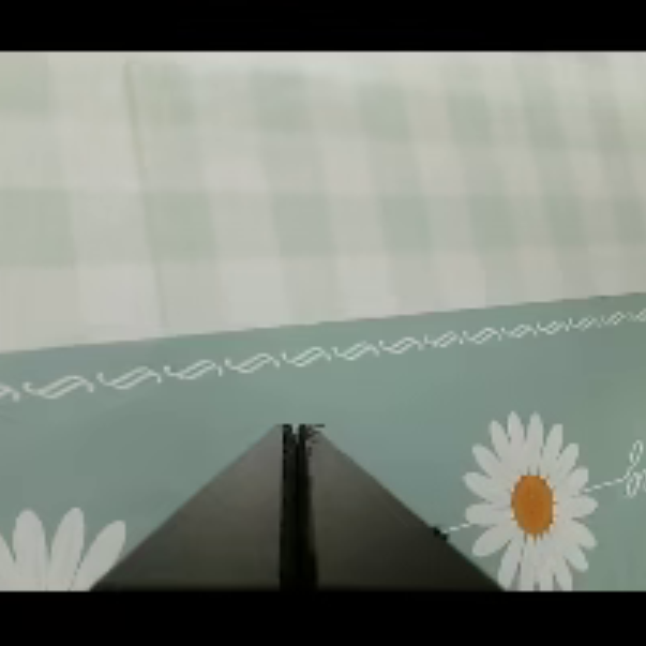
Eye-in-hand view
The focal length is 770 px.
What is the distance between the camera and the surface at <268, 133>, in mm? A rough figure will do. 467 mm.
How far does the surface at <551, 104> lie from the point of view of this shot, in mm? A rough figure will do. 618 mm.
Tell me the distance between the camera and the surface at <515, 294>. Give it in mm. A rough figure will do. 549 mm.
